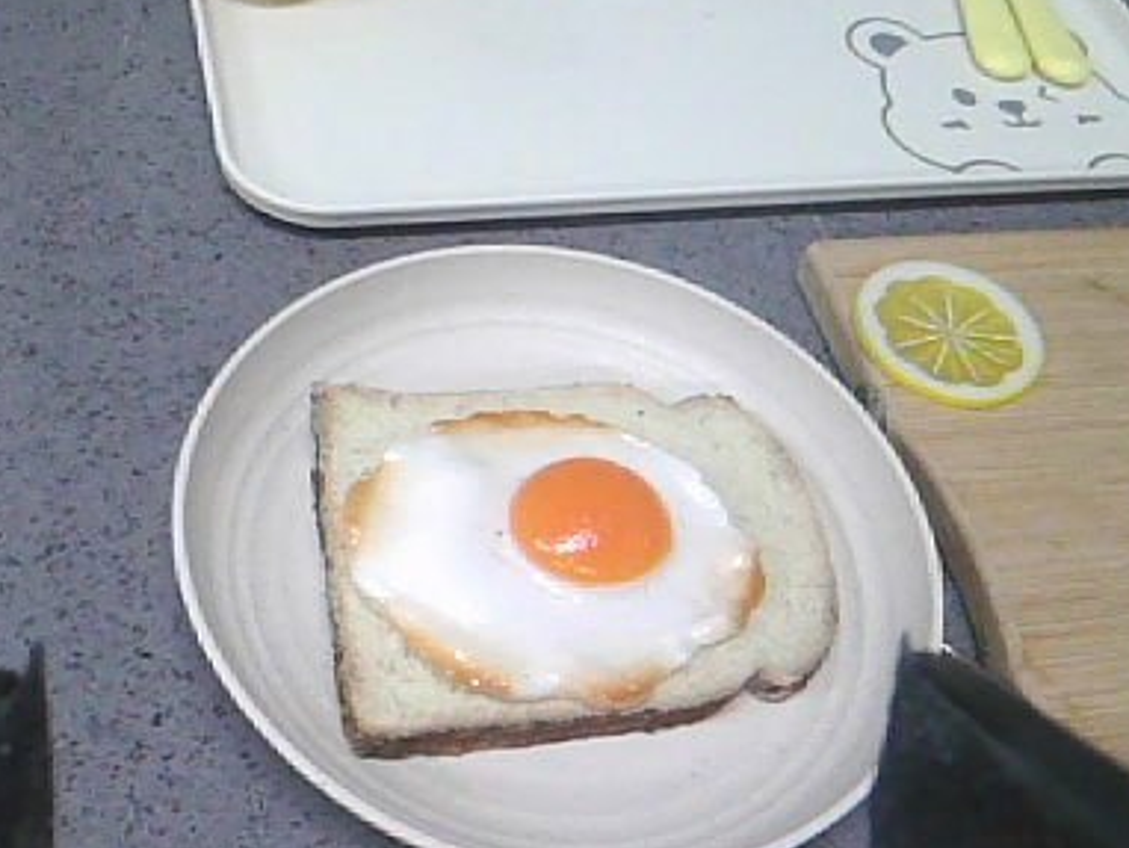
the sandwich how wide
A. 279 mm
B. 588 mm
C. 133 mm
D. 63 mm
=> C
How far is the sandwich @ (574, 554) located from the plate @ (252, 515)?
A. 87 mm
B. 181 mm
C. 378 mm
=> A
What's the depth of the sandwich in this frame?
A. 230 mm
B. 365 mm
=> B
